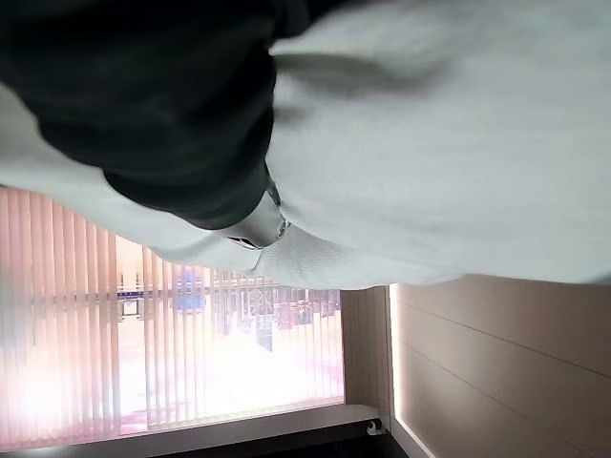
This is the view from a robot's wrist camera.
Q: What is the depth value of the surface at (60, 427)? Use meters. No need to be exact.
A: 1.5 m
Q: Of the surface at (19, 64) and the surface at (93, 355), which is a longer way from the camera?
A: the surface at (93, 355)
Q: Report the depth value at the surface at (128, 319). Use meters. No need to be exact.
A: 1.6 m
